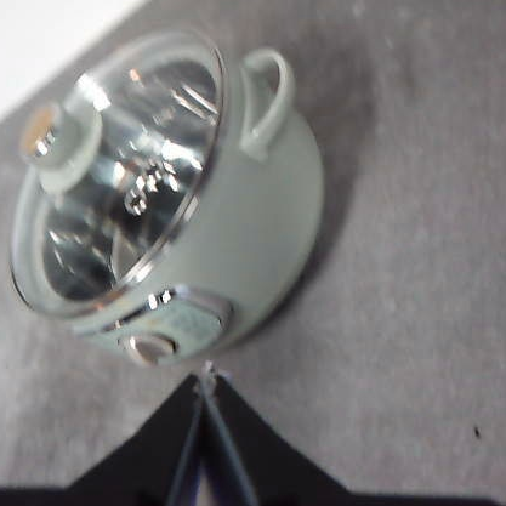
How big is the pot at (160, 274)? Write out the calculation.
Physical size ≈ 23.5 cm
Edge pixels: (155, 363), (183, 31)
Size in pixels = √((183 - 155)² + (363 - 31)²) = 333 px
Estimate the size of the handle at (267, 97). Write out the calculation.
Physical size ≈ 6.9 cm
Edge pixels: (266, 158), (269, 49)
Size in pixels = √((269 - 266)² + (158 - 49)²) = 109 px
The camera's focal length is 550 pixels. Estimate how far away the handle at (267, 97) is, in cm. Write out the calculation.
Distance from the camera = focal length × physical size / size in pixels = 550 × 6.9 / 109 = 34.8 cm
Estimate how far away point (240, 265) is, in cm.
36.5
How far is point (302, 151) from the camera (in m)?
0.390
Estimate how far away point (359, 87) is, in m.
0.452
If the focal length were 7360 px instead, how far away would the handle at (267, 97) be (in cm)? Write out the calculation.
Distance from the camera = focal length × physical size / size in pixels = 7360 × 6.9 / 109 = 465.9 cm
